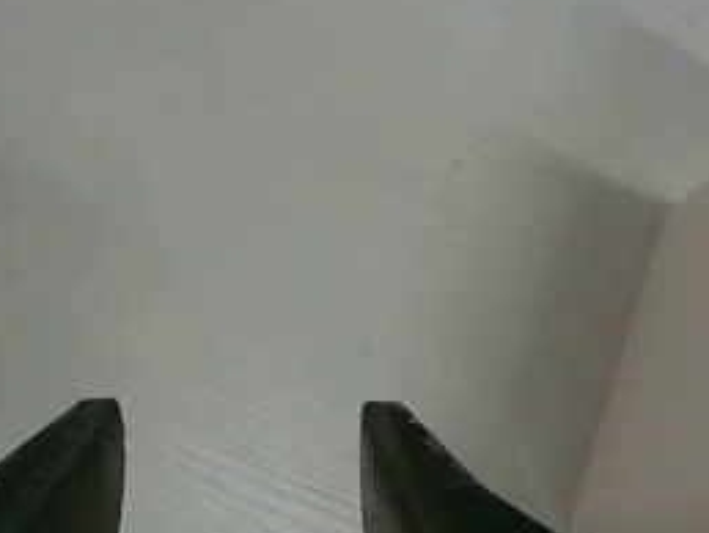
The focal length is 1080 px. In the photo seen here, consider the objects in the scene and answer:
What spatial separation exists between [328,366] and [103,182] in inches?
3.06

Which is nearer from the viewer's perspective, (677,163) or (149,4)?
(149,4)

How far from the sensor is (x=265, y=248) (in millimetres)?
295

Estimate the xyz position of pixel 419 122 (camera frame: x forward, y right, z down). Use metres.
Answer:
(0.327, 0.019, -0.043)

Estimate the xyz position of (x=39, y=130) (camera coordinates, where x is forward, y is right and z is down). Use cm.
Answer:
(28.1, -8.3, -3.6)

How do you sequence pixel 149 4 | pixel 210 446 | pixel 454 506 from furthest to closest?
pixel 149 4
pixel 210 446
pixel 454 506

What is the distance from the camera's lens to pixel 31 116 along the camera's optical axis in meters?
0.28

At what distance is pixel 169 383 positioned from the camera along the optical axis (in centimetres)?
27.3

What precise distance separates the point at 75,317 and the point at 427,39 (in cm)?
14.2

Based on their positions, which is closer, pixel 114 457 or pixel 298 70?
pixel 114 457

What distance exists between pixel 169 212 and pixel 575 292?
126 mm

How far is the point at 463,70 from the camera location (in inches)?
13.33

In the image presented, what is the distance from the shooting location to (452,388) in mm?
304

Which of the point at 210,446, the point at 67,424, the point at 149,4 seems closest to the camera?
the point at 67,424

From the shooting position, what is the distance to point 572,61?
357 mm

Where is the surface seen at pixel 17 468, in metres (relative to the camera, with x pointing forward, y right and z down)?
(0.113, -0.036, 0.022)

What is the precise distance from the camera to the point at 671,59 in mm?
373

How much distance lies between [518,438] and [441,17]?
133 mm

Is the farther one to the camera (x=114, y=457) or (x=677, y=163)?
(x=677, y=163)

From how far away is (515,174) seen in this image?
0.33 meters

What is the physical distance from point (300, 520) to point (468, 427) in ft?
0.19

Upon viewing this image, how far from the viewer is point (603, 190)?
0.34 metres

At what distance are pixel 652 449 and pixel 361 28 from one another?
150 millimetres
